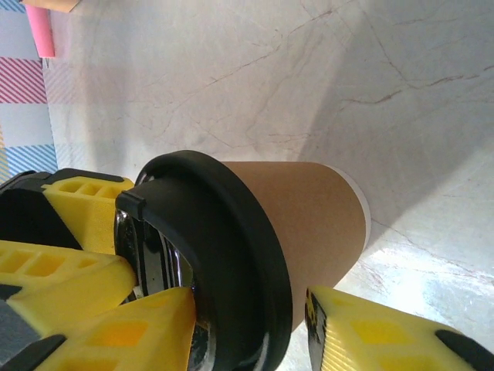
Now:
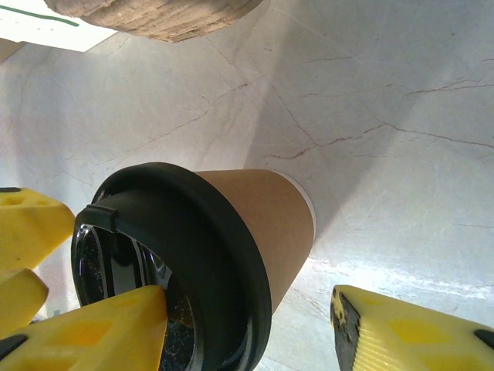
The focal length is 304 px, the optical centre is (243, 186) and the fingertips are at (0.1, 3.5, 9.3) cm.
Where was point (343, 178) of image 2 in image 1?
[440, 131]
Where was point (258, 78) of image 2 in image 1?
[347, 3]
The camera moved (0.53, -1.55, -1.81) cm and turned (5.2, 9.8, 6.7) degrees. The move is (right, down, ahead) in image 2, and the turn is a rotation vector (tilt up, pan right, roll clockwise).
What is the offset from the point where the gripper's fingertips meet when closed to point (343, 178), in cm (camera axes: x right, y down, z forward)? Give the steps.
In image 1: (440, 131)
Lens distortion: small
Corrected for the turn = (440, 131) rotated by (-5.2, -9.8, -6.7) degrees = (366, 145)
Parallax in y = 145 − 178 = -33 px
Pixels from centre = 145 − 186 = -41 px
Depth = (focal length × move down − pixels from centre × move ahead) / parallax = (304 × (-1.55) − (-41) × (-1.81)) / (-33) = (-471.2 − 74.21) / (-33) = -545.41 / (-33) = 16.5 cm
Right of the camera = (x − centre x) × depth / focal length = (343 − 243) × 16.5 / 304 = 5.4 cm
Down from the camera = (y − centre y) × depth / focal length = (178 − 186) × 16.5 / 304 = -0.4 cm
Offset = (right, down, depth) − fingertips = (5.4, -0.4, 16.5) − (0.1, 3.5, 9.3) = (5.3, -3.9, 7.2) cm
Would the fingertips close on that exact spot? no
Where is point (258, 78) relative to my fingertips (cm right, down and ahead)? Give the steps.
In image 1: (347, 3)
Lens distortion: small
Corrected for the turn = (347, 3) rotated by (-5.2, -9.8, -6.7) degrees = (270, 37)
Parallax in y = 37 − 78 = -41 px
Pixels from centre = 37 − 186 = -149 px
Depth = (focal length × move down − pixels from centre × move ahead) / parallax = (304 × (-1.55) − (-149) × (-1.81)) / (-41) = (-471.2 − 269.69) / (-41) = -740.89 / (-41) = 18.1 cm
Right of the camera = (x − centre x) × depth / focal length = (258 − 243) × 18.1 / 304 = 0.9 cm
Down from the camera = (y − centre y) × depth / focal length = (78 − 186) × 18.1 / 304 = -6.4 cm
Offset = (right, down, depth) − fingertips = (0.9, -6.4, 18.1) − (0.1, 3.5, 9.3) = (0.8, -9.9, 8.8) cm
Would the fingertips close on that exact spot? no
